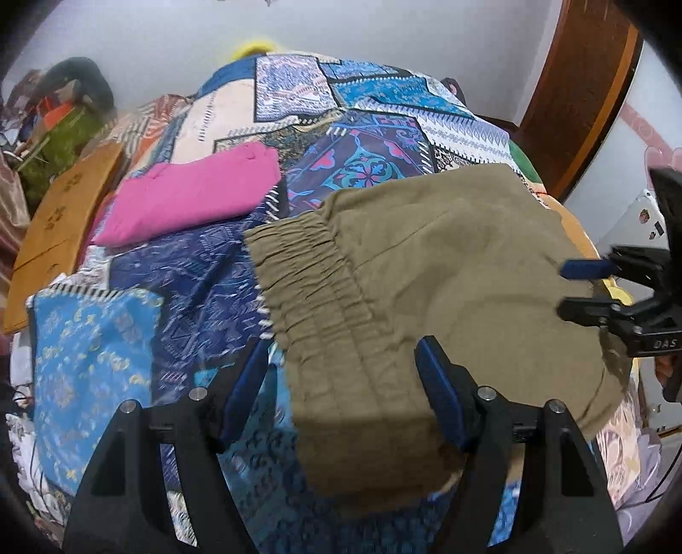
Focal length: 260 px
Q: From where this photo was taken, how far away is point (495, 326)?
(A) 2.5 inches
(B) 5.0 inches
A: B
Q: Tell me the distance from the viewpoint to point (217, 106).
(A) 11.9 inches
(B) 16.7 inches
A: B
Q: Tell me how far it is between point (217, 106) and point (396, 221).
(A) 10.1 inches
(B) 7.2 inches
(C) 14.2 inches
(D) 20.0 inches
A: D
Q: Which is closest to the camera between point (322, 141) and point (396, 221)?
(A) point (322, 141)
(B) point (396, 221)
A: B
Q: I need to know which is nearer the camera, point (174, 252) or point (315, 335).
(A) point (315, 335)
(B) point (174, 252)
A: A
Q: how far away is point (322, 121) from the camera in this shot
(A) 32.4 inches
(B) 15.4 inches
A: B
Q: Work out how far point (174, 252) is from point (495, 326).
(A) 10.1 inches
(B) 5.2 inches
A: A
Q: How far are point (315, 335) and point (322, 121) from each other?
(A) 15.6 inches
(B) 30.3 inches
(C) 113.4 inches
(D) 58.6 inches
A: A
